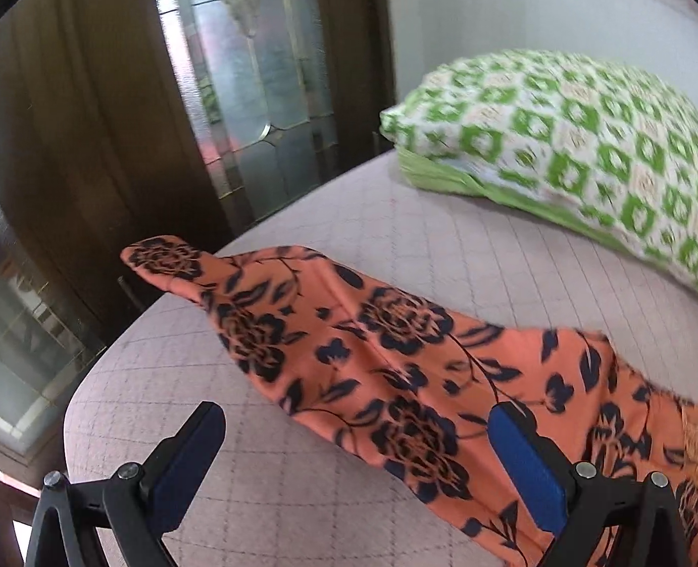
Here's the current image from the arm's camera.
[request] What's the distance to the surface at (204, 174) from the camera position? Give it in centimeters. Round it.
[reply] 53 centimeters.
[request] Is the surface at (152, 224) set back farther from the camera than the surface at (531, 495)? Write 1 for yes and 0 for no.
[reply] 1
[request] what depth is the surface at (186, 151) at
Give it in centimeters. Round it.
[reply] Roughly 48 centimeters from the viewpoint.
[request] How far is the surface at (252, 436) from the surface at (531, 495)? Give it in centimeters. Round it.
[reply] About 17 centimeters.
